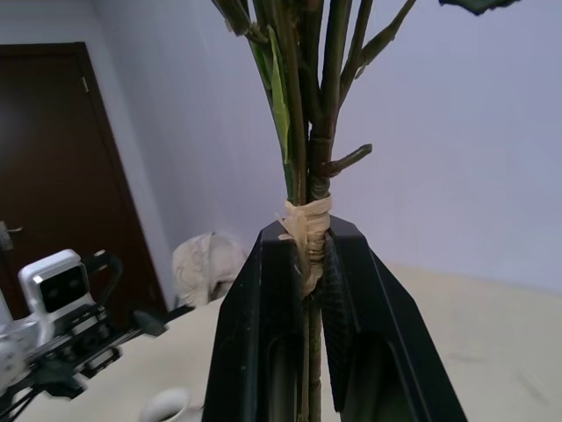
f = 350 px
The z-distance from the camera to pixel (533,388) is 39.8 cm.
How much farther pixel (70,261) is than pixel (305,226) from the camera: 23.9 cm.
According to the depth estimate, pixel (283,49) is 7.0 cm from the camera.
